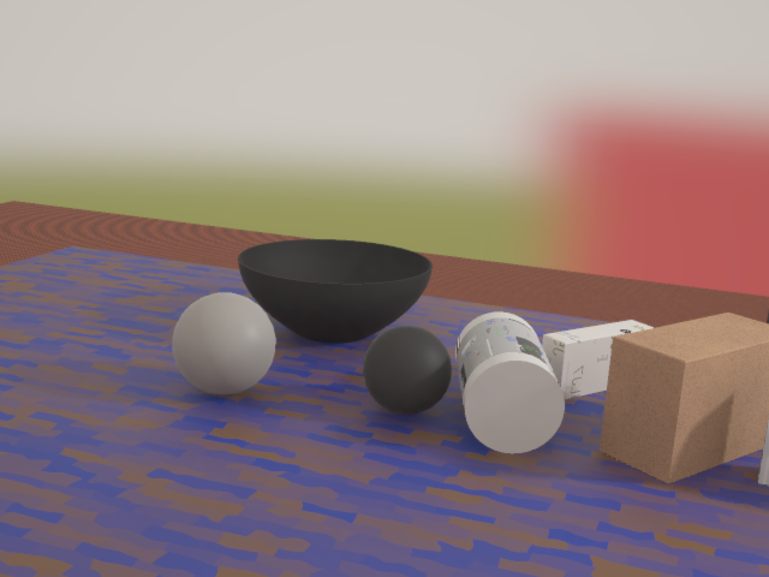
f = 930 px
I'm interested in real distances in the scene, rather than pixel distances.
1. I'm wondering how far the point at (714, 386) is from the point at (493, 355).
Around 4.9 inches.
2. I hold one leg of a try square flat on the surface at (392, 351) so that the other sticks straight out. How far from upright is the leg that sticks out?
Around 50 degrees.
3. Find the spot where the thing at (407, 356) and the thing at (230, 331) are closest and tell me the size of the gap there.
Around 2.4 inches.
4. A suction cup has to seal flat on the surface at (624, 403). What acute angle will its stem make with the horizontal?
Around 0 degrees.
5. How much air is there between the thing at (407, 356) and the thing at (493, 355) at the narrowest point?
Around 0.2 inches.
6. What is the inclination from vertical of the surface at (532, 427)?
Around 0 degrees.
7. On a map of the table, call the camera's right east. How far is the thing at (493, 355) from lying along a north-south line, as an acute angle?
Around 0 degrees.
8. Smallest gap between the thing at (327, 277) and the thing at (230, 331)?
Around 2.0 inches.
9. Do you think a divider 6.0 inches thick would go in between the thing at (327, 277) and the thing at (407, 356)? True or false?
False.
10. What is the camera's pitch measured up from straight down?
Around 75 degrees.
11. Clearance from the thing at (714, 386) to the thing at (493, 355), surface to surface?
Around 1.0 inches.
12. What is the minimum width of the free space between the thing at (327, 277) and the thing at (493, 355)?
Around 2.2 inches.
